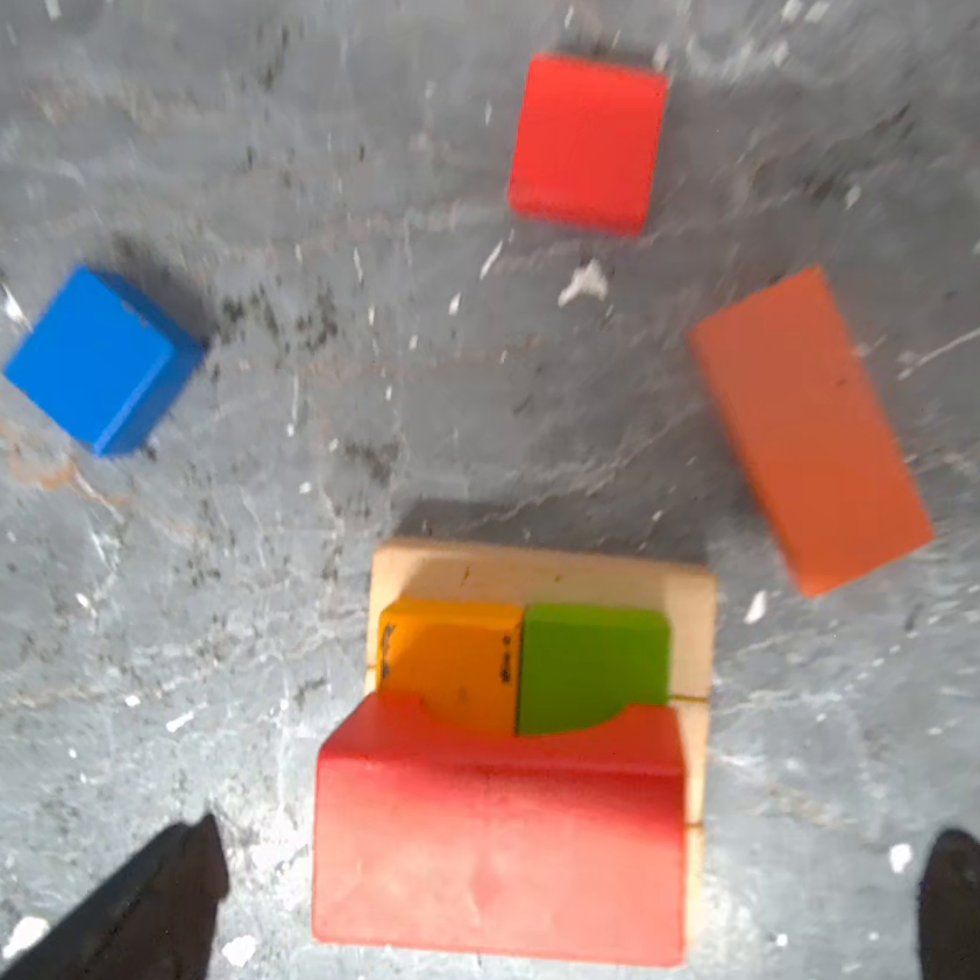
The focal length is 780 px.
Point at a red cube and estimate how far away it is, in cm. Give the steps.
Location: (588, 136)
Opposite edges: (518, 133), (655, 156)
Size in the image = sqrt((655 - 518)^2 + (156 - 133)^2) = 139 px
True size ≈ 3.0 cm
Depth = focal length * true size / size in the image = 780 * 3.0 / 139 = 16.8 cm
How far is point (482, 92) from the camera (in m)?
0.184
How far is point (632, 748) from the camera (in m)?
0.126
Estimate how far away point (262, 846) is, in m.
0.186
